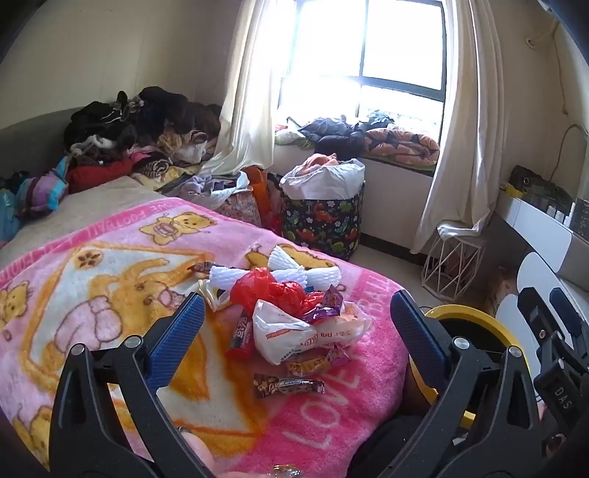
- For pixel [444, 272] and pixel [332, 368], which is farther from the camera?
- Pixel [444, 272]
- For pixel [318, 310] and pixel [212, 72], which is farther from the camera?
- Pixel [212, 72]
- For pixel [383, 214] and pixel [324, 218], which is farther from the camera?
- Pixel [383, 214]
